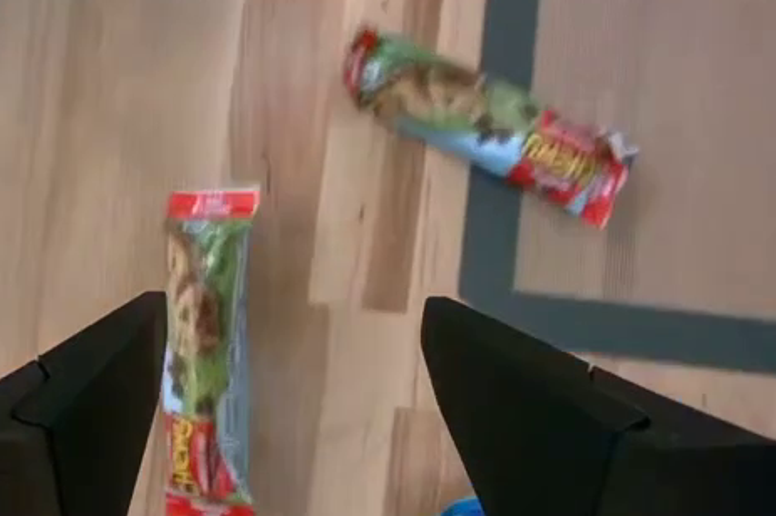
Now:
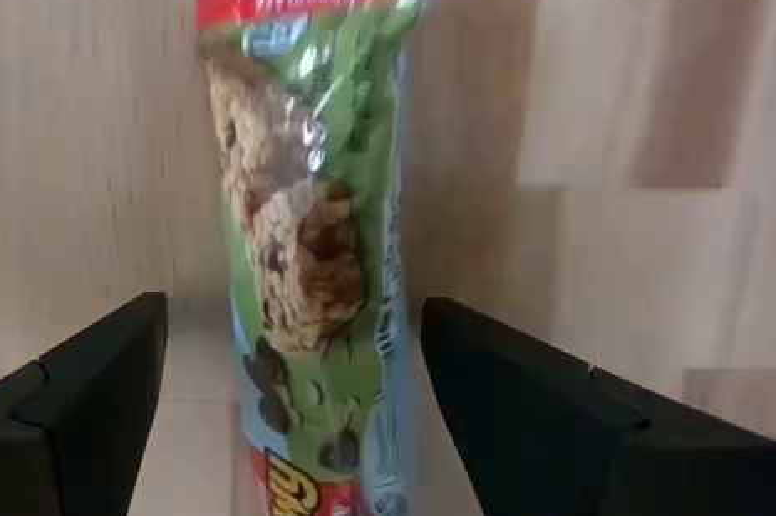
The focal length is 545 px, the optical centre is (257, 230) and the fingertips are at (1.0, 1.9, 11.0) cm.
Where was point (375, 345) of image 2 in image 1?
[226, 362]
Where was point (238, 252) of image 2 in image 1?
[171, 313]
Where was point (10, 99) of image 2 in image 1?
[80, 239]
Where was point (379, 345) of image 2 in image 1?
[228, 363]
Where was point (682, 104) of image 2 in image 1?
[383, 271]
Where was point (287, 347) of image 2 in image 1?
[185, 354]
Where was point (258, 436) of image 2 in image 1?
[169, 403]
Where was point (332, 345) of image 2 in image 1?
[205, 355]
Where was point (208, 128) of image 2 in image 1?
[165, 259]
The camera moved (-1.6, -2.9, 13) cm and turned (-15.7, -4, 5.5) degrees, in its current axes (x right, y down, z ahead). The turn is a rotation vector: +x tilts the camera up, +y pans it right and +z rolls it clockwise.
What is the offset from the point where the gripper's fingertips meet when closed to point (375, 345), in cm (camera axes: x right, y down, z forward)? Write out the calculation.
Match in image 1: (226, 362)
Lens distortion: small
Corrected for the turn = (226, 362) rotated by (15.7, 4, -5.5) degrees = (270, 211)
Disparity in y = 211 - 345 = -134 px
Pixels from centre = 211 - 230 = -19 px
Depth = (focal length * move down - pixels from centre * move ahead) / disparity = (545 * (-2.9) - (-19) * 13) / (-134) = (-1580.5 - (-247)) / (-134) = -1333.5 / (-134) = 10.0 cm
Right of the camera = (x - centre x) * depth / focal length = (375 - 257) * 10.0 / 545 = 2.2 cm
Down from the camera = (y - centre y) * depth / focal length = (345 - 230) * 10.0 / 545 = 2.1 cm
Offset = (right, down, depth) - fingertips = (2.2, 2.1, 10.0) - (1.0, 1.9, 11.0) = (1.2, 0.2, -1.0) cm
If I closed now, would that point be between the fingertips? yes
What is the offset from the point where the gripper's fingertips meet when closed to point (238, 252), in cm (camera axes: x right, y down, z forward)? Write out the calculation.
Match in image 1: (171, 313)
Lens distortion: small
Corrected for the turn = (171, 313) rotated by (15.7, 4, -5.5) degrees = (211, 169)
Disparity in y = 169 - 252 = -83 px
Pixels from centre = 169 - 230 = -61 px
Depth = (focal length * move down - pixels from centre * move ahead) / disparity = (545 * (-2.9) - (-61) * 13) / (-83) = (-1580.5 - (-793)) / (-83) = -787.5 / (-83) = 9.5 cm
Right of the camera = (x - centre x) * depth / focal length = (238 - 257) * 9.5 / 545 = -0.3 cm
Down from the camera = (y - centre y) * depth / focal length = (252 - 230) * 9.5 / 545 = 0.4 cm
Offset = (right, down, depth) - fingertips = (-0.3, 0.4, 9.5) - (1.0, 1.9, 11.0) = (-1.3, -1.5, -1.5) cm
If I closed now, would that point be between the fingertips? no
